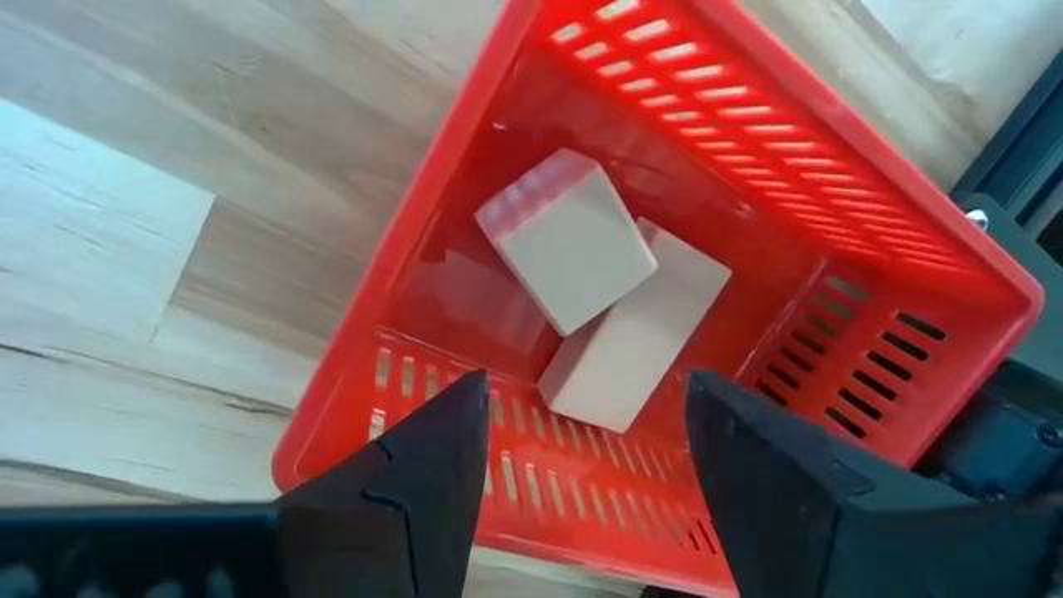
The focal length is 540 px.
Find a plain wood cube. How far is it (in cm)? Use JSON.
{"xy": [558, 226], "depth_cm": 11.9}
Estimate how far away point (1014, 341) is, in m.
0.141
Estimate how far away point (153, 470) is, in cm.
15.0
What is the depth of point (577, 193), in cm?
11.7
